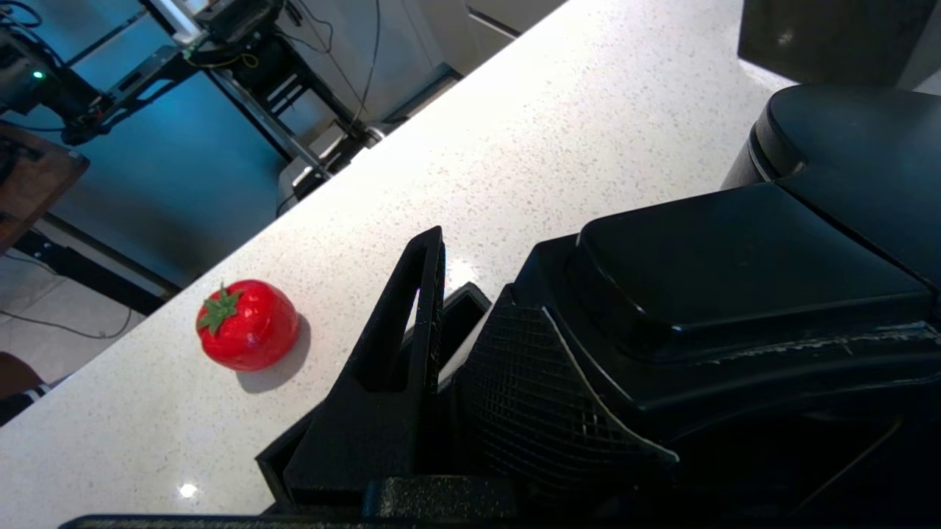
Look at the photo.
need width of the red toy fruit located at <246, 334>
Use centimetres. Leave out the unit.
7.4

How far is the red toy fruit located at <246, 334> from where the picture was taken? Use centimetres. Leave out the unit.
38.2

